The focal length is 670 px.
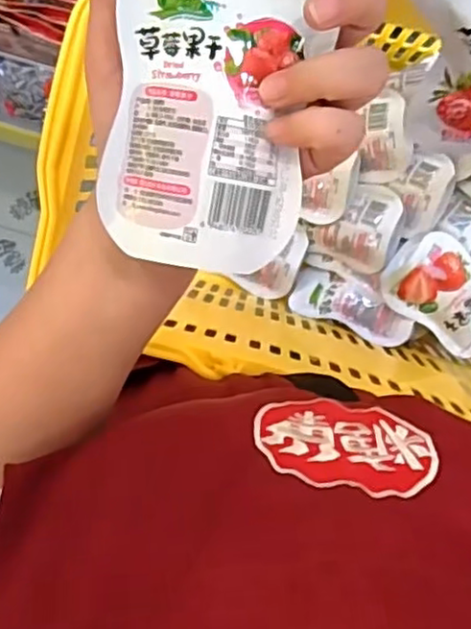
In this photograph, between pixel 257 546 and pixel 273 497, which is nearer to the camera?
pixel 257 546

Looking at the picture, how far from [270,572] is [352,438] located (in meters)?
0.091

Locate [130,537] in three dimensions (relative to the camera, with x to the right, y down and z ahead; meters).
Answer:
(-0.036, 0.076, 0.229)

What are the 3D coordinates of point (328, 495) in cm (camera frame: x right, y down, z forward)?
(3.3, 6.4, 24.2)

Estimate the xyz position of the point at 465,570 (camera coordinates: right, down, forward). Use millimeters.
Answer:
(73, 81, 220)

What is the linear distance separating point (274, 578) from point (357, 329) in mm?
452

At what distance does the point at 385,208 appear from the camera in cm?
61.2

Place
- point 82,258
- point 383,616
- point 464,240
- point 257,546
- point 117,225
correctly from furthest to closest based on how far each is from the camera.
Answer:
point 464,240 → point 82,258 → point 117,225 → point 257,546 → point 383,616

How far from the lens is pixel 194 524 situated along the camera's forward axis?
0.231 m

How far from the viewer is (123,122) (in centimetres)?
26.1

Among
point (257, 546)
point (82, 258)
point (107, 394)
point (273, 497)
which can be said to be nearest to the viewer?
point (257, 546)

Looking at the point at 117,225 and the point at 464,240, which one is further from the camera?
the point at 464,240

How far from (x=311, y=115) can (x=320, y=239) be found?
1.331 ft

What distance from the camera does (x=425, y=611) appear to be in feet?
0.624

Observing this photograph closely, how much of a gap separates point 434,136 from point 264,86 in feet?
0.381

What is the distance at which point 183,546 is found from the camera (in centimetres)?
22.1

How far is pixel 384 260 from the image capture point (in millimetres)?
614

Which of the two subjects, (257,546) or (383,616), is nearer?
(383,616)

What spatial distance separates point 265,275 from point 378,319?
0.121m

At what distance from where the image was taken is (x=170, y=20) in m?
0.252

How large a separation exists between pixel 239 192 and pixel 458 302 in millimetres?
394

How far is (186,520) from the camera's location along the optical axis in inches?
9.18

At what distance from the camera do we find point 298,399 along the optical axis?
311 millimetres
